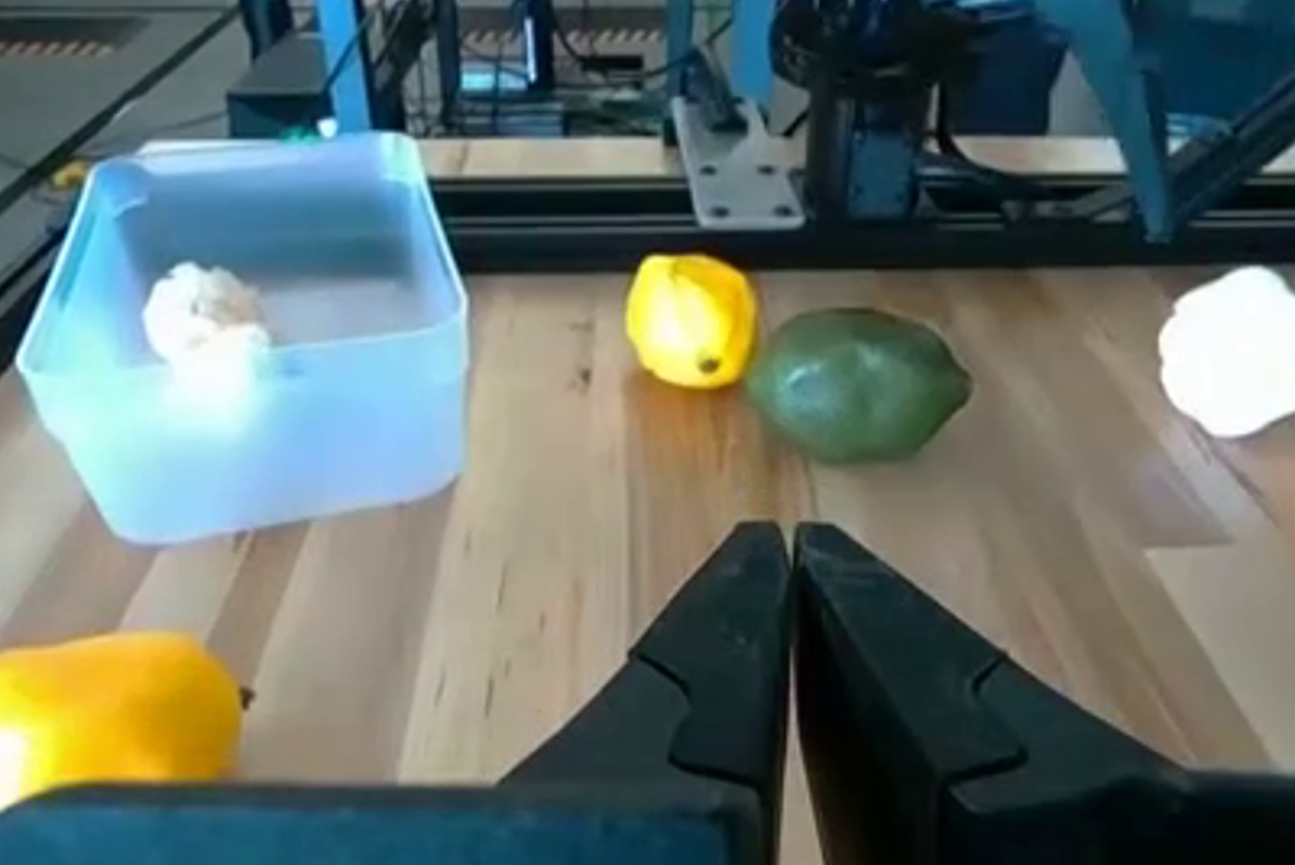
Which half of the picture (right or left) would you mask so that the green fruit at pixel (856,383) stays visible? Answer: left
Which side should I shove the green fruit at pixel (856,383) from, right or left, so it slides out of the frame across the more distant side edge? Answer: right
